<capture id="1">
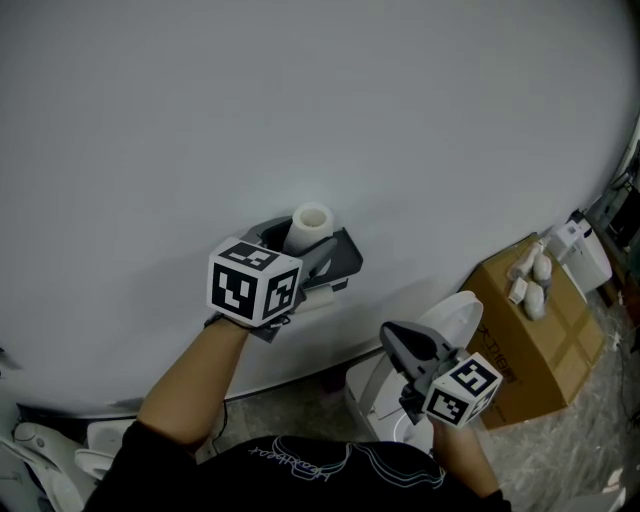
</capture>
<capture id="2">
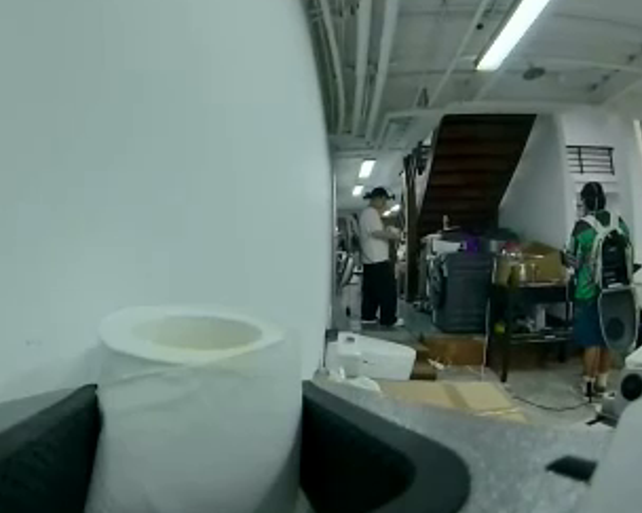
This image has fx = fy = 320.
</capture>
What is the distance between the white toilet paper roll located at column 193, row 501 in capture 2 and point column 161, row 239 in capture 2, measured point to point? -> 5.4 inches
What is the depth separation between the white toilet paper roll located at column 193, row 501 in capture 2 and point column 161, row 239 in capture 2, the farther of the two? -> 4.0 inches
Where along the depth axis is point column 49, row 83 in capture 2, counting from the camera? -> 3.0 inches
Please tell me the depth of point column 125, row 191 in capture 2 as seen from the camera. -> 5.0 inches
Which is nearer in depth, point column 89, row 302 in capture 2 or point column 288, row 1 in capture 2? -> Point column 89, row 302 in capture 2
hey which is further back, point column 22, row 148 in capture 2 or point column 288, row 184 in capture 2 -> Point column 288, row 184 in capture 2
